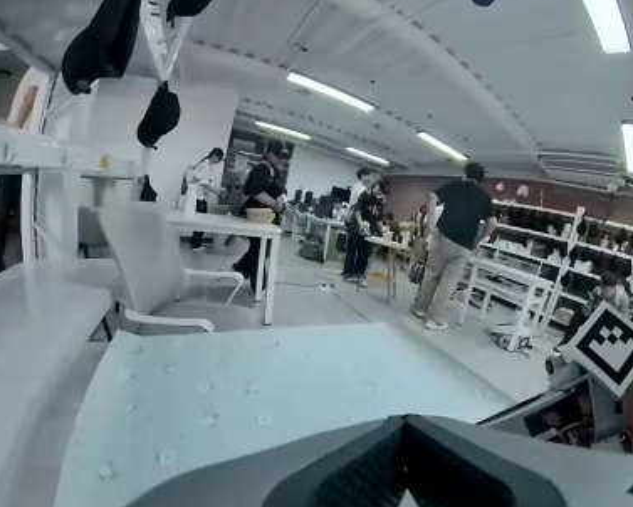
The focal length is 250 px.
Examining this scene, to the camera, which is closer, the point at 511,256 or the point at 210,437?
the point at 210,437

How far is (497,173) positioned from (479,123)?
53.84 inches

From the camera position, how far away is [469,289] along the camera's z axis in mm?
2406

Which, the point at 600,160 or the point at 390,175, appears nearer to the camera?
the point at 600,160

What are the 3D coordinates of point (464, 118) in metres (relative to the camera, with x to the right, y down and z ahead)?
(2.072, -2.148, 3.204)

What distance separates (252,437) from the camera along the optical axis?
309 mm

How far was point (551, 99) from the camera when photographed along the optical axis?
185.7cm

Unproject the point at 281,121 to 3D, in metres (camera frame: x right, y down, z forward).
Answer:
(-0.816, -2.693, 5.186)

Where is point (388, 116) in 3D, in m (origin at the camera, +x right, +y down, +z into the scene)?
(1.116, -2.409, 4.068)

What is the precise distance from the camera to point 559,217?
2.764m

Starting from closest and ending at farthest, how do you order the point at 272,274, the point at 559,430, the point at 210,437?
1. the point at 559,430
2. the point at 210,437
3. the point at 272,274

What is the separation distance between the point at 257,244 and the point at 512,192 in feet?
13.941

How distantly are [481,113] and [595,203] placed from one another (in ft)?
7.349

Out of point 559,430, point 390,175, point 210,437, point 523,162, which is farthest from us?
point 390,175

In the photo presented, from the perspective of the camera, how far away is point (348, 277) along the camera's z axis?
11.499 ft

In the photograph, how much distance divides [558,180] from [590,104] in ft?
5.915

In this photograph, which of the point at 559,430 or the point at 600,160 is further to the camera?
the point at 600,160

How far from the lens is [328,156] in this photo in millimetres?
5527

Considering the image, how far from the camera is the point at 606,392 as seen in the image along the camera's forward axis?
9.1cm

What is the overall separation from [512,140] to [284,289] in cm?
407.0

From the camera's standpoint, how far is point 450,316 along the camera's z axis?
8.860ft

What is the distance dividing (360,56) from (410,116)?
1635 millimetres

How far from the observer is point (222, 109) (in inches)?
171.43
